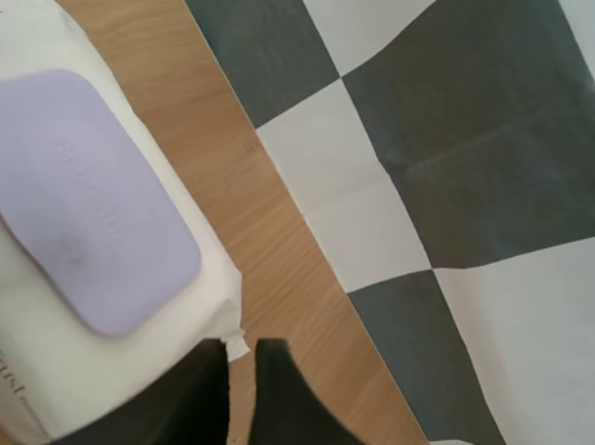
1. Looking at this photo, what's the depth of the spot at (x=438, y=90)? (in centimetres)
Approximately 30.2 cm
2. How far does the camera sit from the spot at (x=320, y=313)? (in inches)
Approximately 15.6 in
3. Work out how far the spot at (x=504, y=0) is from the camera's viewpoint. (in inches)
Approximately 9.9 in
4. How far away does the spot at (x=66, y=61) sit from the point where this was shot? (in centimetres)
Approximately 22.6 cm
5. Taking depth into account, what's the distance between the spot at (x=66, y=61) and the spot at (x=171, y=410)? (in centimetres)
Approximately 20.0 cm
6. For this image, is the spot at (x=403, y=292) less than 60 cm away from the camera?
Yep
